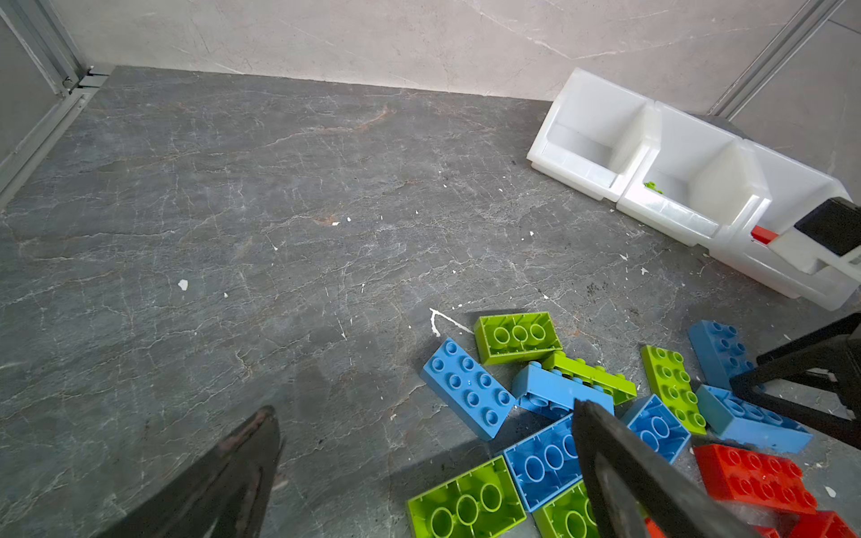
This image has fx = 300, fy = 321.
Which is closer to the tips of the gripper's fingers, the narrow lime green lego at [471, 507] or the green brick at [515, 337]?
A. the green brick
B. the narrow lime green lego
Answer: B. the narrow lime green lego
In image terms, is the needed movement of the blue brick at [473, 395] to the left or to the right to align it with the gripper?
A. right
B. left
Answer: B. left
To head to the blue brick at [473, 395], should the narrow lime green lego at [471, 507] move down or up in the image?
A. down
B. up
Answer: B. up
